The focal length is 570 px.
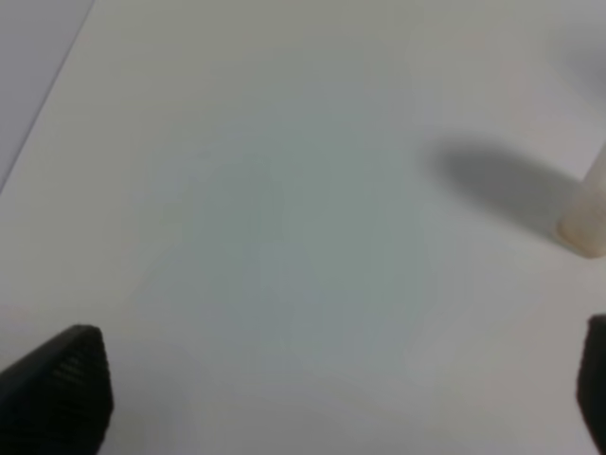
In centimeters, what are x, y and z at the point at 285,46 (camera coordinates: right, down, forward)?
(-1.6, -17.5, 57.1)

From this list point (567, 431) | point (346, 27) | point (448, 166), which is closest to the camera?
point (567, 431)

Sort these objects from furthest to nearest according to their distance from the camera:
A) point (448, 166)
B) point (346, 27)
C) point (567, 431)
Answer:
point (346, 27), point (448, 166), point (567, 431)

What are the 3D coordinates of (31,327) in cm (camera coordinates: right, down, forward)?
(-17.9, 6.8, 38.4)

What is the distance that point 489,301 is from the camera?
387mm

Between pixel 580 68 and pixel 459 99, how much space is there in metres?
0.127

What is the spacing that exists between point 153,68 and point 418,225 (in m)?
0.299

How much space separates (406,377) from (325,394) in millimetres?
51

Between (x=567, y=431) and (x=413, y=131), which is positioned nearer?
(x=567, y=431)

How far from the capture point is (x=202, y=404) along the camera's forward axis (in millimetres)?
347

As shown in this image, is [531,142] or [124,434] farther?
[531,142]

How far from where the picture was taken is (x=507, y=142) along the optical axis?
48.4 cm

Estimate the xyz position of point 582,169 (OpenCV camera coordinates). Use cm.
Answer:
(22.4, -4.4, 46.4)

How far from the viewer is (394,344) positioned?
36.9 cm

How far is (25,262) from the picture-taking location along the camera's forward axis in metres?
0.419

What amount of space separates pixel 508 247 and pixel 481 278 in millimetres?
36

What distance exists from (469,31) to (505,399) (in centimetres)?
38.5

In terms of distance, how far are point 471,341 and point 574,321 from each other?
7.0cm

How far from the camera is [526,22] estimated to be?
593 mm

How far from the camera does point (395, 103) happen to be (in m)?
0.517

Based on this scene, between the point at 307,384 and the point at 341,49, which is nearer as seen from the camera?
the point at 307,384

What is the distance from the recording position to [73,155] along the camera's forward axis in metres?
0.487

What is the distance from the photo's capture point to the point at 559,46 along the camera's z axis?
0.566 m
